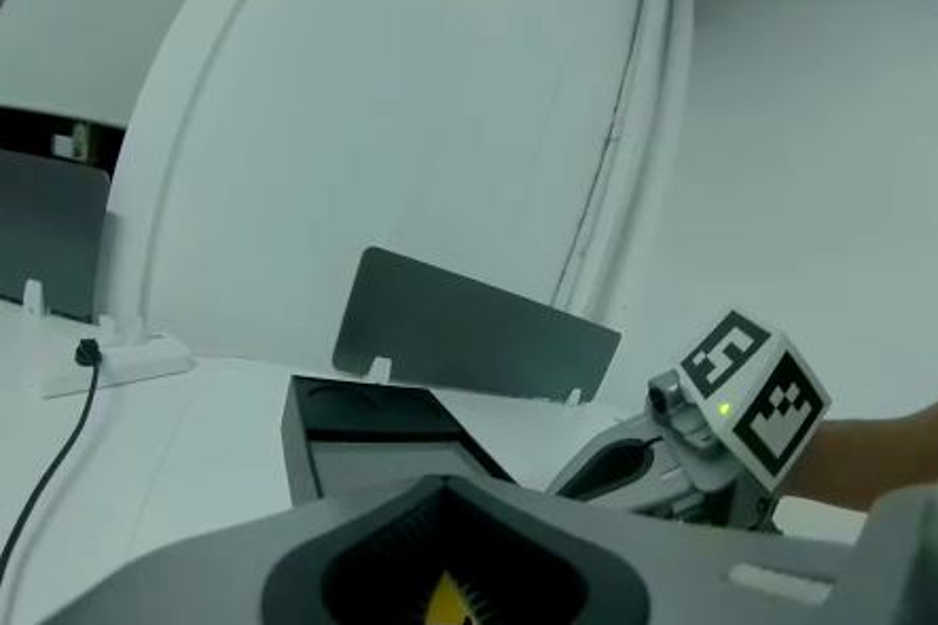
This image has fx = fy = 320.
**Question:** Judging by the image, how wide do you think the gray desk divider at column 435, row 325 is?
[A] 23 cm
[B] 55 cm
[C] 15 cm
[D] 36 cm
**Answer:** A

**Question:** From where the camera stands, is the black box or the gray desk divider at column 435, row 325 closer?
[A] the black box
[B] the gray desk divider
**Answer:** A

